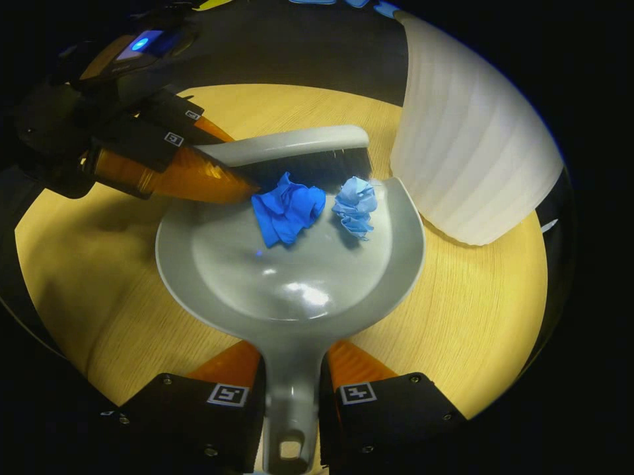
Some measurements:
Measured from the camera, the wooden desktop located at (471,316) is 7 in away.
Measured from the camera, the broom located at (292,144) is 6 in away.
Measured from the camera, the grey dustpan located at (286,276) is 6 in away.
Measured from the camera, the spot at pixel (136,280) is 6 in away.
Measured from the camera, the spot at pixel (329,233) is 7 in away.
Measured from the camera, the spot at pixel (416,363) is 6 in away.
